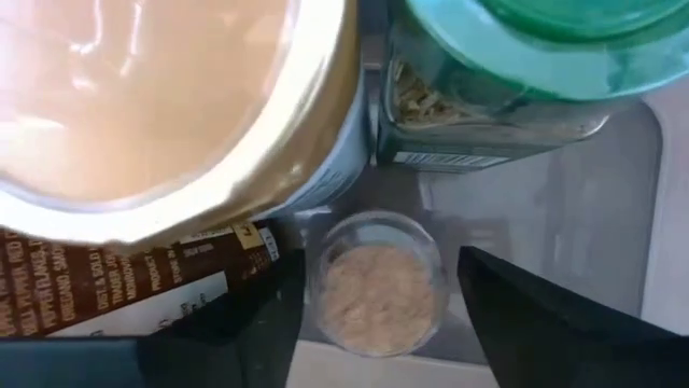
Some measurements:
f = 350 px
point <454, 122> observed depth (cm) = 6
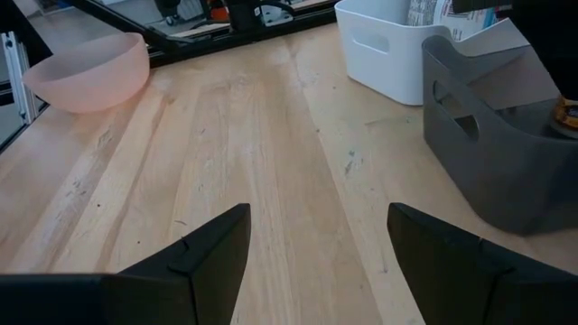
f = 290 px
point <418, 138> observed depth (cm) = 26
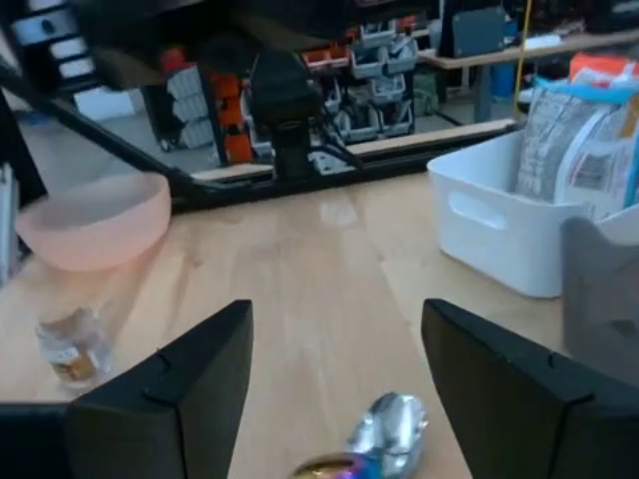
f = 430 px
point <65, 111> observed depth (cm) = 51
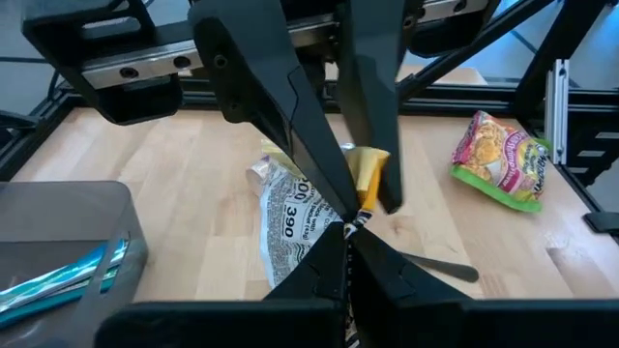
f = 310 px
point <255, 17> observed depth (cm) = 10
